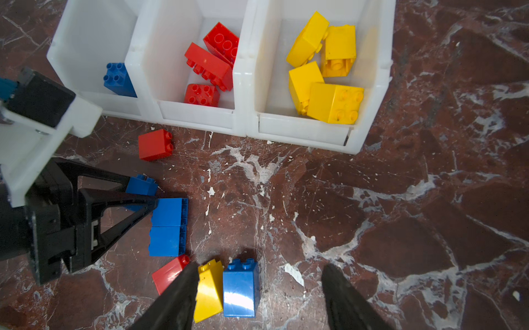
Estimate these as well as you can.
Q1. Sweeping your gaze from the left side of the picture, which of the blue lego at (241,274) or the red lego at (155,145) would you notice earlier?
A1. The red lego.

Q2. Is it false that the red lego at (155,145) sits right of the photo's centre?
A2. Yes.

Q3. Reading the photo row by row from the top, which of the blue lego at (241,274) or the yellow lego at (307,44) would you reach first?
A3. The yellow lego.

